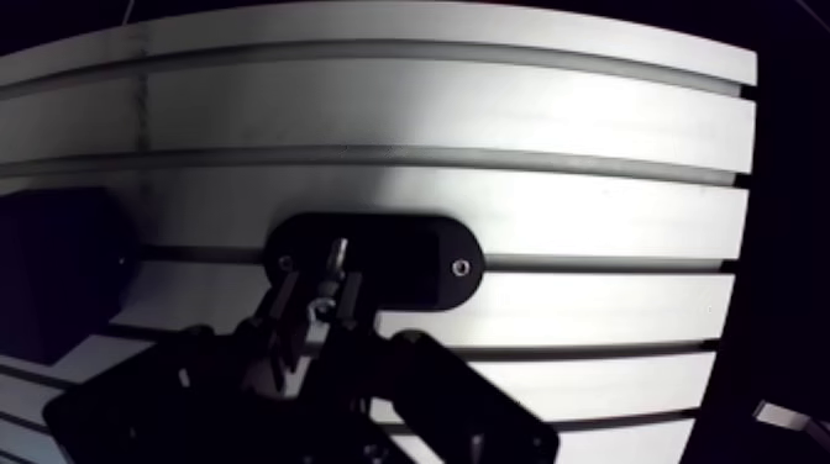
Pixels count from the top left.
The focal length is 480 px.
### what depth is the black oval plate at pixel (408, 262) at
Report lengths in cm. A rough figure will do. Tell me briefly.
About 21 centimetres.

